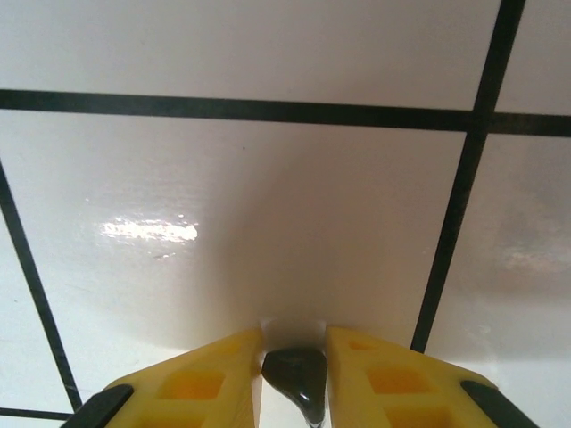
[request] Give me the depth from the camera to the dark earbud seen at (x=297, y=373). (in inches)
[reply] 4
